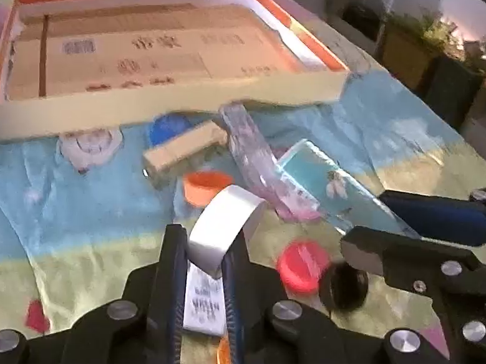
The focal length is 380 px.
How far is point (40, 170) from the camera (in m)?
0.239
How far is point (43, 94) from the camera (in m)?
0.299
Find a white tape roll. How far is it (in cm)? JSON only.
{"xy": [233, 211], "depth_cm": 11.1}
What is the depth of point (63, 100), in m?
0.251
